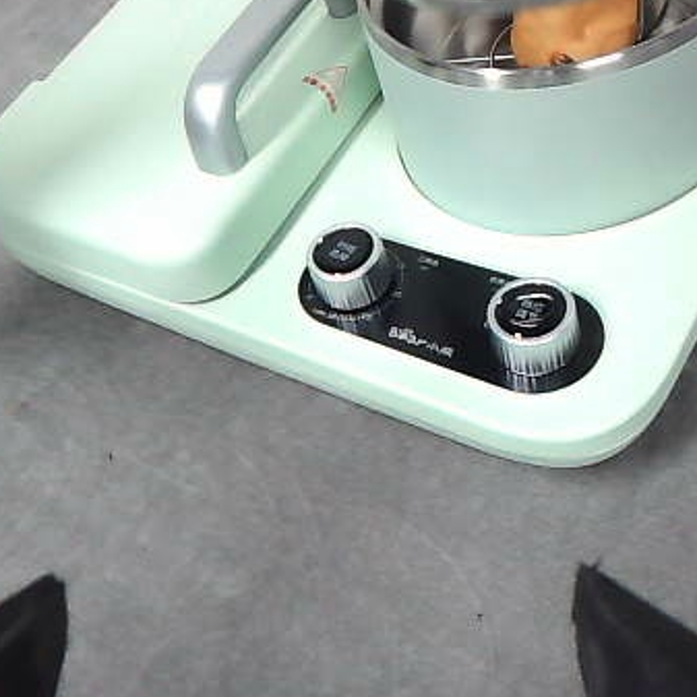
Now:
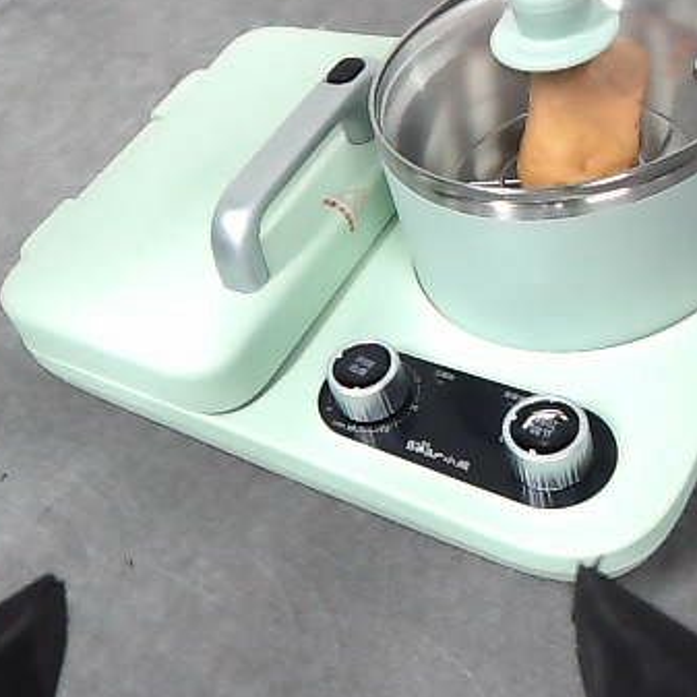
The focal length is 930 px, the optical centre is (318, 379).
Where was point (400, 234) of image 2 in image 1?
[384, 114]
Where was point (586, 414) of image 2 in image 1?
[573, 298]
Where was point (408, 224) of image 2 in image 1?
[393, 100]
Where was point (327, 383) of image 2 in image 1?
[308, 270]
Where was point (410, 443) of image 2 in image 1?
[393, 330]
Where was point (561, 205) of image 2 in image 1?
[553, 72]
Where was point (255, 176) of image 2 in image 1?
[230, 50]
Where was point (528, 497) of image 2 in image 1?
[512, 382]
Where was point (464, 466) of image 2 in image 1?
[448, 352]
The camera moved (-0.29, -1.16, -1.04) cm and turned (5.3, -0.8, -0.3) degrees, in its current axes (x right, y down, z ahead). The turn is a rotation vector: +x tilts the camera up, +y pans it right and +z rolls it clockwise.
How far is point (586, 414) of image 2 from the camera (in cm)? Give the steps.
In image 1: (573, 298)
Lens distortion: small
Without the rotation = (573, 298) rotated by (-5.3, 0.8, 0.3) degrees = (586, 385)
Parallax in y = 385 − 414 = -29 px
Pixels from centre = 385 − 379 = 6 px
Depth = (focal length × move down − pixels from centre × move ahead) ÷ parallax = (930 × (-1.16) − 6 × (-1.04)) ÷ (-29) = (-1078.8 − (-6.24)) ÷ (-29) = -1072.56 ÷ (-29) = 37.0 cm
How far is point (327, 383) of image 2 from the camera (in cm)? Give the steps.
In image 1: (308, 270)
Lens distortion: small
Without the rotation = (308, 270) rotated by (-5.3, 0.8, 0.3) degrees = (321, 357)
Parallax in y = 357 − 383 = -26 px
Pixels from centre = 357 − 379 = -22 px
Depth = (focal length × move down − pixels from centre × move ahead) ÷ parallax = (930 × (-1.16) − (-22) × (-1.04)) ÷ (-26) = (-1078.8 − 22.88) ÷ (-26) = -1101.68 ÷ (-26) = 42.4 cm
